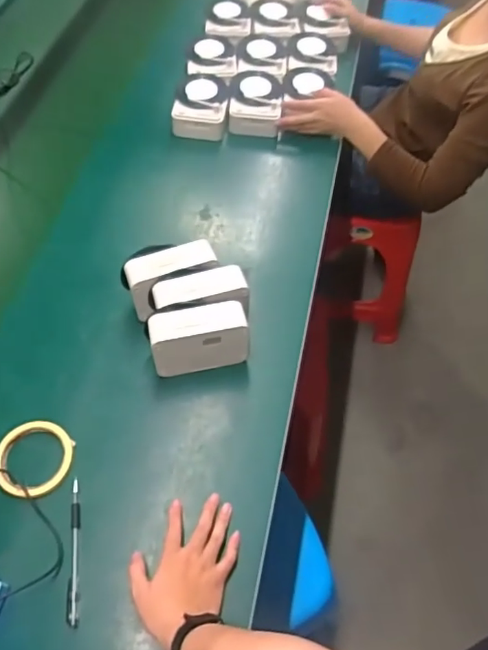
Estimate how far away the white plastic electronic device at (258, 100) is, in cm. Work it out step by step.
Edges: (255, 70), (255, 136)
Actual span ≈ 12.7 cm
Apparent span = 136 - 70 = 66 px
Focal length ≈ 520 px
Depth = focal length · actual span / apparent span = 520 · 12.7 / 66 = 100.1 cm
